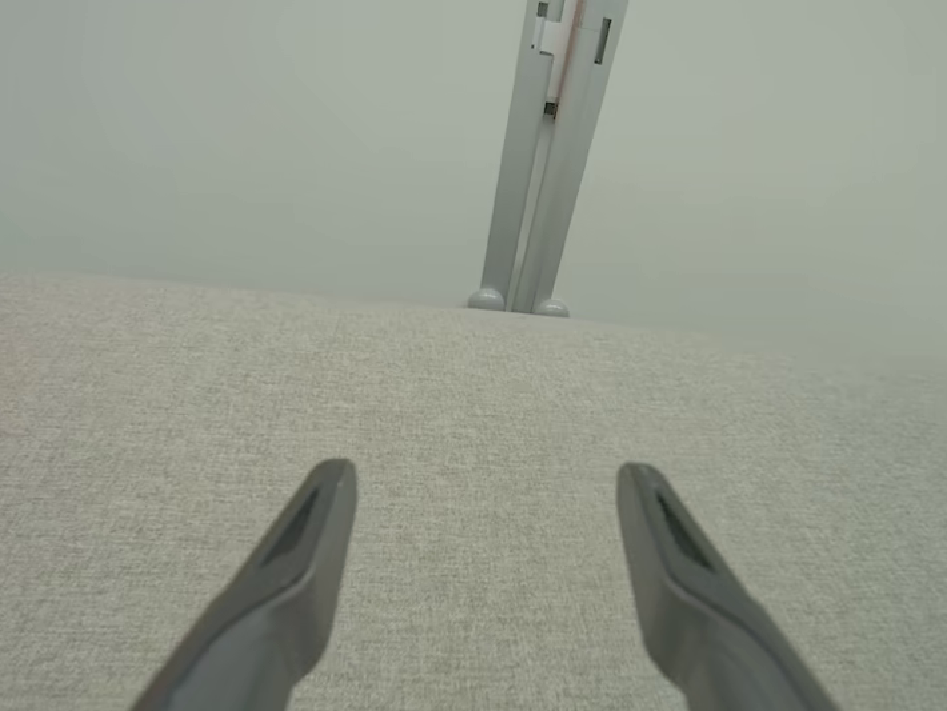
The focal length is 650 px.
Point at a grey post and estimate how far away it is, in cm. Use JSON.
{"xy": [546, 150], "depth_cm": 62.4}
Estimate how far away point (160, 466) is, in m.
0.229
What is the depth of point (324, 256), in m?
0.666
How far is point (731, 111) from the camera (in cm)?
60.9
